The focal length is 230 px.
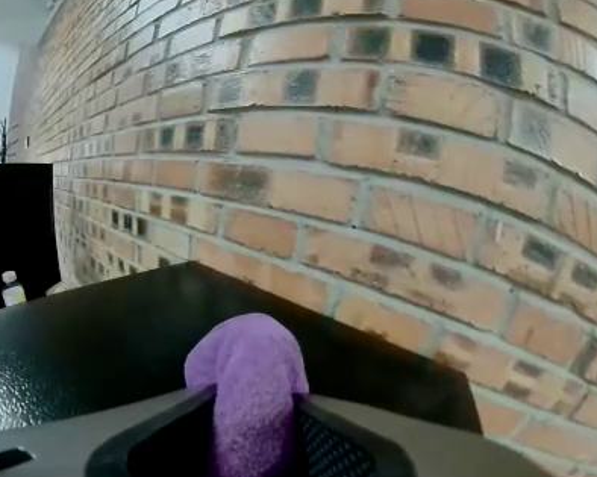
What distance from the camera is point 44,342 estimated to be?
0.095 m

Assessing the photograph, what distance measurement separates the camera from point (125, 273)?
0.469 m

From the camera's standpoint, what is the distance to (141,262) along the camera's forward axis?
16.89 inches

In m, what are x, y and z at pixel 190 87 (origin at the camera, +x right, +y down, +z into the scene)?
(-0.164, -0.257, 0.321)

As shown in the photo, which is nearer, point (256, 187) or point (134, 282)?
point (134, 282)

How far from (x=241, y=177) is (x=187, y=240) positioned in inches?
5.94

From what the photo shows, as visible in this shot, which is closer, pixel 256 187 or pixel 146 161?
pixel 256 187

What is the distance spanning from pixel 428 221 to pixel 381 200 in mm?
52

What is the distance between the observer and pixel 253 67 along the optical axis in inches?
10.94

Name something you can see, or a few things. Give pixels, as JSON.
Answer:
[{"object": "rolled purple cloth", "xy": [246, 370]}]

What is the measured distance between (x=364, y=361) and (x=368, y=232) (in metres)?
0.133

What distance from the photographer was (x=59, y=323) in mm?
119

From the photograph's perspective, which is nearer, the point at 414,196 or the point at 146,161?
the point at 414,196

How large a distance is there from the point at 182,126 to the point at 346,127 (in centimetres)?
26.3

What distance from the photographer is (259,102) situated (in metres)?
0.281

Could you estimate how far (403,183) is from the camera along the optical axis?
0.765 ft

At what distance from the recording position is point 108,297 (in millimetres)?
176

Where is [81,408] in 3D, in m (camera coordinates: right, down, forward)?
(-0.122, 0.095, 0.070)
